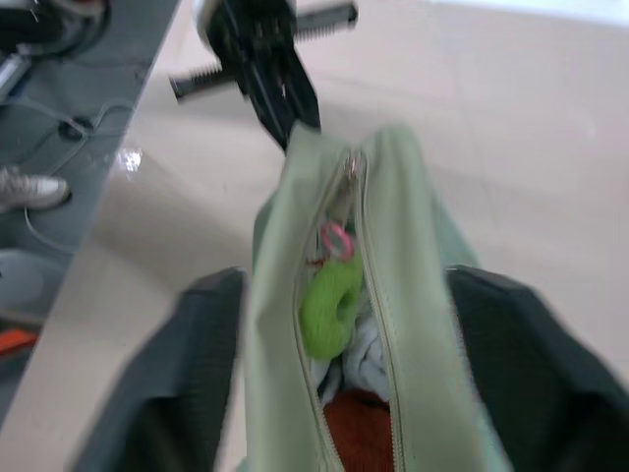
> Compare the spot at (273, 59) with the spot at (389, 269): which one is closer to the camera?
the spot at (389, 269)
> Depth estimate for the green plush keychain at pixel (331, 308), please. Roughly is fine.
around 7 inches
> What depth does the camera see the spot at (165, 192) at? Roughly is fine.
around 14 inches
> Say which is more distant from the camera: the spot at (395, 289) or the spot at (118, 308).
the spot at (118, 308)
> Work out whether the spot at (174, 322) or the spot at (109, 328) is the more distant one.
the spot at (109, 328)
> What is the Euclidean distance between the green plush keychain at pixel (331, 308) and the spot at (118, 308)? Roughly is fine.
around 8 inches
